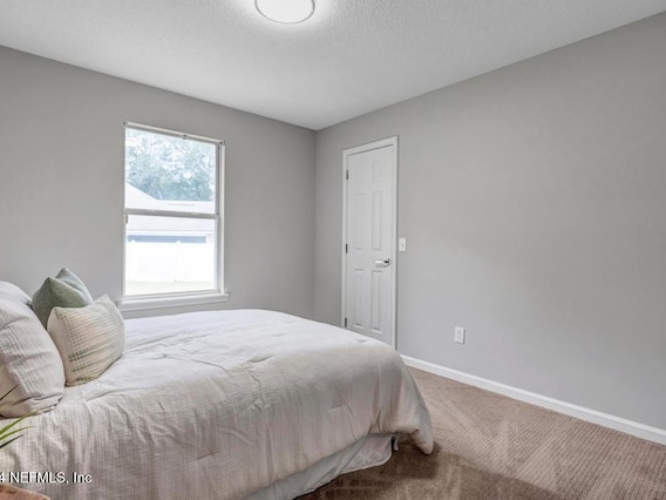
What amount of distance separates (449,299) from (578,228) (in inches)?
43.7

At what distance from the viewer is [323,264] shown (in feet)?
14.5

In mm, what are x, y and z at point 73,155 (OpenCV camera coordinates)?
(-1999, -727, 2937)

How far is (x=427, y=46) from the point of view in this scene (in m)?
2.58

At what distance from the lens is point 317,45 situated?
2.57 m

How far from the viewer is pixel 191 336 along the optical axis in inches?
79.1

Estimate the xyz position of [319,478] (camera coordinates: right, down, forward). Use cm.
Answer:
(-6, 100, 167)

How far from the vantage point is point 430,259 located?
3.36 meters

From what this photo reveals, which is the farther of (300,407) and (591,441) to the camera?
(591,441)

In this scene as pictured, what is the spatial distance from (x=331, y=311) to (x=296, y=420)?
2.80 meters

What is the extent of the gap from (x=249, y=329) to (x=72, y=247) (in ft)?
5.90

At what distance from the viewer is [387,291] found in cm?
370

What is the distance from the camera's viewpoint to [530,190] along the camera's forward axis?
2733 millimetres

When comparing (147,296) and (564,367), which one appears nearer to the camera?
(564,367)

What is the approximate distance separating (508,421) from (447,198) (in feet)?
5.74

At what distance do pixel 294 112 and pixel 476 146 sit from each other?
186cm

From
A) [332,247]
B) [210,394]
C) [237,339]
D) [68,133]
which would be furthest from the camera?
[332,247]

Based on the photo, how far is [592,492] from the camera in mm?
1723

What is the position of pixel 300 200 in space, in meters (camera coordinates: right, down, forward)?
(-0.37, -0.58, 4.41)

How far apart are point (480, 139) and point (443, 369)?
6.32ft

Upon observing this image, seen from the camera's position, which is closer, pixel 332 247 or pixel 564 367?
pixel 564 367

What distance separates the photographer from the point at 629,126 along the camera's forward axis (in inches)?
90.3

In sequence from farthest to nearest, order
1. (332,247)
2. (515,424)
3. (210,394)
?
(332,247), (515,424), (210,394)
